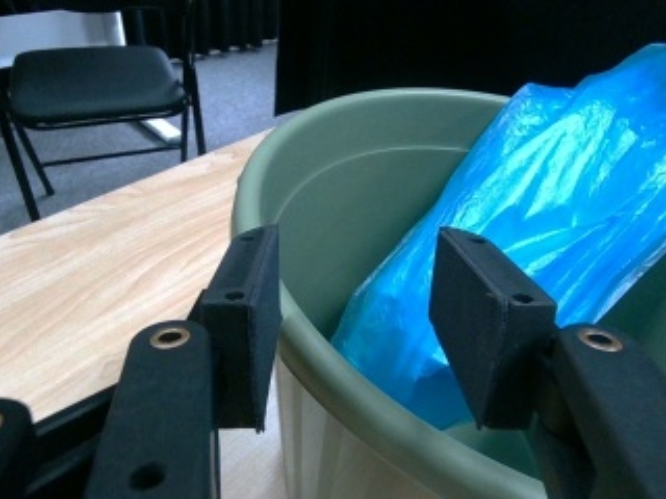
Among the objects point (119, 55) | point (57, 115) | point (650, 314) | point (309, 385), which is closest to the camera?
point (309, 385)

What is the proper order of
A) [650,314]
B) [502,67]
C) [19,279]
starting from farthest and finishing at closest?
1. [502,67]
2. [19,279]
3. [650,314]

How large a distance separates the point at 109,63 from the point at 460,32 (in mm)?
993

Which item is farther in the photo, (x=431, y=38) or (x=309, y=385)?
(x=431, y=38)

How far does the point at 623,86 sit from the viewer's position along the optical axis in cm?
21.9

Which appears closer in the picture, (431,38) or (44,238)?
(44,238)

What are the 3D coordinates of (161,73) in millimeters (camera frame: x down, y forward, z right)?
(-441, 1114, -431)

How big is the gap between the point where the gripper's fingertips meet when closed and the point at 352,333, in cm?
7.2

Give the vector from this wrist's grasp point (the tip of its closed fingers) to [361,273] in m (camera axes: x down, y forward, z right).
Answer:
(0.006, 0.137, 0.010)

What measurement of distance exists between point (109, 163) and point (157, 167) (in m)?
0.170

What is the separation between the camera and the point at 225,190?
0.489m

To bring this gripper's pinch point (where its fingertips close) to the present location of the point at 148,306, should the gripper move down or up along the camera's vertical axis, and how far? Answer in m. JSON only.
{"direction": "down", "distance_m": 0.038}

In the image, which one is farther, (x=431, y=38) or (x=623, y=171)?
(x=431, y=38)

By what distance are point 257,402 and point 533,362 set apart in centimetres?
4.8

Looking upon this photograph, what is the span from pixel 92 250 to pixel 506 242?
35.3cm

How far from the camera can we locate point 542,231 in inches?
7.53

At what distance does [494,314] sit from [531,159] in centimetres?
14.9

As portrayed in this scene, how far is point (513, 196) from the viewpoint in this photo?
198 mm

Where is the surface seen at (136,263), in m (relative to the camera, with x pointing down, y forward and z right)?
(0.012, 0.391, -0.173)

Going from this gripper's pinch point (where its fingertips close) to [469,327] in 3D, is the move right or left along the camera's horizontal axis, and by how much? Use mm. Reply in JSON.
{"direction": "right", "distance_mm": 21}

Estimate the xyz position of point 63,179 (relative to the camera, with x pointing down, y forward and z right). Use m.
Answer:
(-0.230, 1.450, -0.888)

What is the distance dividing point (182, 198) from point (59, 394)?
0.233 meters

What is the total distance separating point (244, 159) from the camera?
0.543 meters

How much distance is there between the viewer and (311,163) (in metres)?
0.208

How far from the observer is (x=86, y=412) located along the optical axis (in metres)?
0.065

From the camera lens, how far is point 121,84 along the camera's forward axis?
3.434ft

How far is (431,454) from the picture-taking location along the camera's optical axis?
8.1 cm
